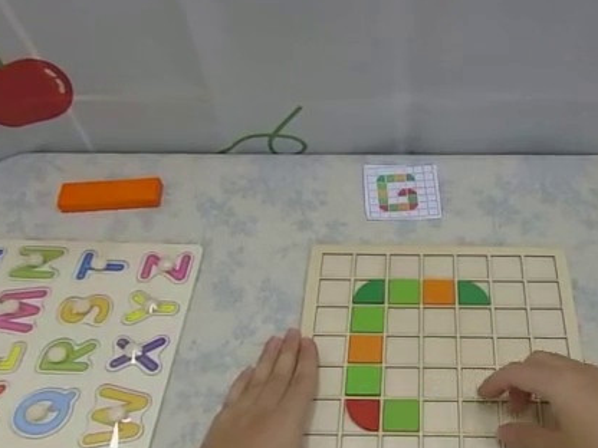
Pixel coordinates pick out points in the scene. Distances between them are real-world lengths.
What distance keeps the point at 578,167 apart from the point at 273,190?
294 millimetres

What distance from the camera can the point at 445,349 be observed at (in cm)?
52.7

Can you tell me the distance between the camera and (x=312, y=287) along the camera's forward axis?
1.913 feet

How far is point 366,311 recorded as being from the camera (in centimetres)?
55.9

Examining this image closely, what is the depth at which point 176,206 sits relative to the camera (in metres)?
0.67

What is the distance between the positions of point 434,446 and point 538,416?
0.08 m

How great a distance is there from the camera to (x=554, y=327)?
527mm

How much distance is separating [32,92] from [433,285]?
413mm

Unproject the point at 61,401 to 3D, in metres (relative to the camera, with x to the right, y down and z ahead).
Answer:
(-0.174, 0.148, 0.546)

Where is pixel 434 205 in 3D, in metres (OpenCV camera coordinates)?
(0.127, -0.019, 0.628)

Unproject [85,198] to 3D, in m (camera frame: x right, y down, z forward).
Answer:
(-0.193, -0.026, 0.675)

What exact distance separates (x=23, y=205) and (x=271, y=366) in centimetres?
32.2

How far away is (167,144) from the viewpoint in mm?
711

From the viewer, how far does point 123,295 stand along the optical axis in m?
0.60

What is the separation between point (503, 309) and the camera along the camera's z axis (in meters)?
0.54

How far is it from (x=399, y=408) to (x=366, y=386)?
0.103ft

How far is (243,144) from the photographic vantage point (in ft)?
2.29
